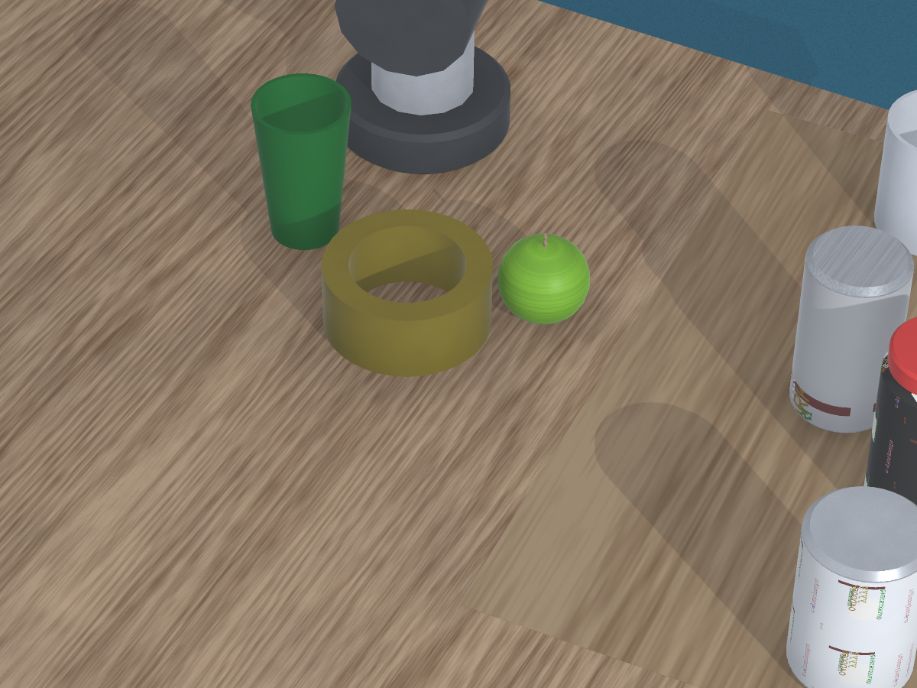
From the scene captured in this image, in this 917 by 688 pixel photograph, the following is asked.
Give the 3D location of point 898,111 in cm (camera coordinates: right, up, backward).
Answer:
(29.5, 15.6, -196.2)

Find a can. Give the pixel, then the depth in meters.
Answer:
[847, 324], 1.778 meters

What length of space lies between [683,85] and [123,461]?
0.539 m

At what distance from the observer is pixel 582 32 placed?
215.7 cm

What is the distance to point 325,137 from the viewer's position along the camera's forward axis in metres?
1.900

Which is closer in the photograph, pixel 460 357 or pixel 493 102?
pixel 460 357

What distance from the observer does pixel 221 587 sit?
5.710 feet

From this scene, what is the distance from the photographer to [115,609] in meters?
1.726

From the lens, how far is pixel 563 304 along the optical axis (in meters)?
1.887

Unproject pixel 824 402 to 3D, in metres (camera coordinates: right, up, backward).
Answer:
(0.228, -0.037, -1.826)

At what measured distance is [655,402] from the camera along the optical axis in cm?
186.3

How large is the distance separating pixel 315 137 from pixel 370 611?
1.115 feet

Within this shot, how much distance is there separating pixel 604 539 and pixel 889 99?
58.05 inches

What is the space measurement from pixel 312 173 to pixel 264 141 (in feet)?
0.125

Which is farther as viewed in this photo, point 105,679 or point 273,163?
point 273,163

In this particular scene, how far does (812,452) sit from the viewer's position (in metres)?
1.831

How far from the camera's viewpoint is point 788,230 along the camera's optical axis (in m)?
1.991

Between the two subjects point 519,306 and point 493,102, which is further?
point 493,102
